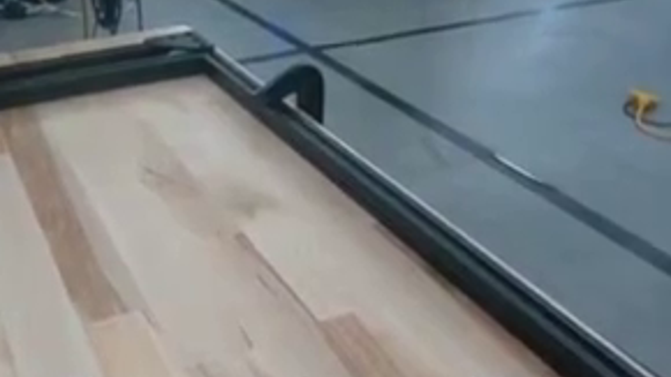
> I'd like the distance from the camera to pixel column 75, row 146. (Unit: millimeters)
That's 647mm.
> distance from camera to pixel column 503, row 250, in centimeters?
About 213.9cm from the camera.
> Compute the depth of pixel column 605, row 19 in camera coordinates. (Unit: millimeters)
Maybe 3967mm.
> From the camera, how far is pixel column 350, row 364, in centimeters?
I'd say 41.8cm.
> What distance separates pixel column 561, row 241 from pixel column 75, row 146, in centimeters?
~177.8cm
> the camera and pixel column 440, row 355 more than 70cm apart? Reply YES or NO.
NO
